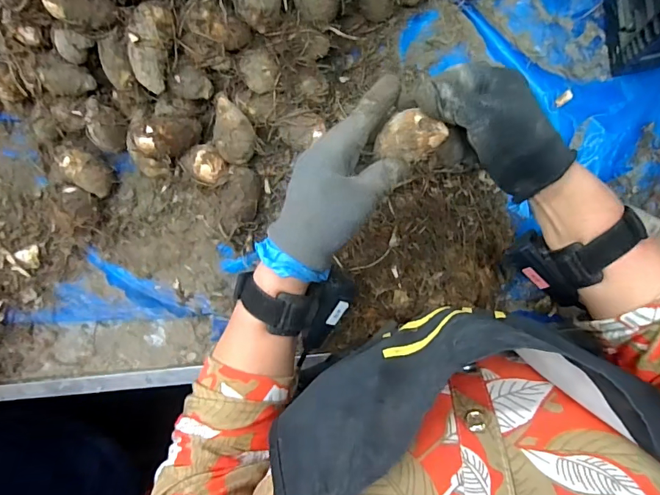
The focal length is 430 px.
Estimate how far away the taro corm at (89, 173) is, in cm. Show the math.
Endpoints: (56, 155), (114, 186)
Real span ≈ 7.4 cm
Span in the image = sqrt((114 - 56)^2 + (186 - 155)^2) = 66 px
Distance = focal length * real span / span in the image = 430 * 7.4 / 66 = 48.2 cm
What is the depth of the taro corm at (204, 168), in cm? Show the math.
Endpoints: (189, 150), (222, 183)
Real span ≈ 5.2 cm
Span in the image = sqrt((222 - 189)^2 + (183 - 150)^2) = 47 px
Distance = focal length * real span / span in the image = 430 * 5.2 / 47 = 47.6 cm
